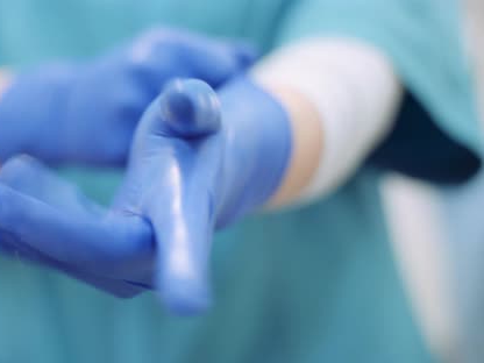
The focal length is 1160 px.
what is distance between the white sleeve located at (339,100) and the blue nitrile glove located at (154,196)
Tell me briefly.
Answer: Roughly 8.9in in a straight line.
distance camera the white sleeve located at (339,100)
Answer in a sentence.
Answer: I'd say 28.4in.
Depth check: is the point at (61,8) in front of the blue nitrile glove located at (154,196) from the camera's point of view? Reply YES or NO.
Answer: NO
